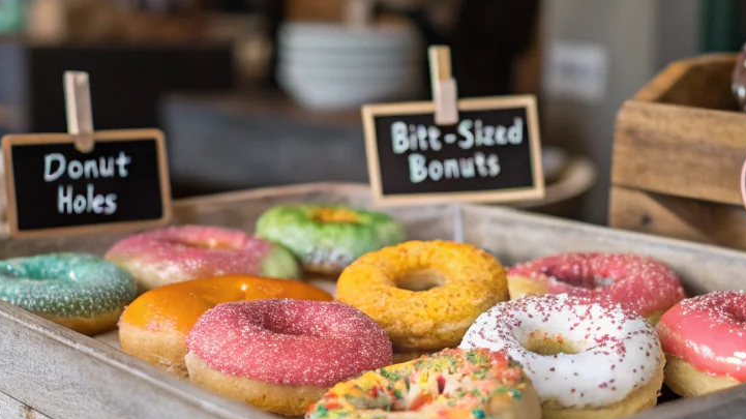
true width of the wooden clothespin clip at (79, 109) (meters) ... 0.01
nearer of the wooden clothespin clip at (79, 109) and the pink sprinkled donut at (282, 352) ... pink sprinkled donut
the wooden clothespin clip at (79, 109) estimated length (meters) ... 0.04
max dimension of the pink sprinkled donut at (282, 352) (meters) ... 0.08
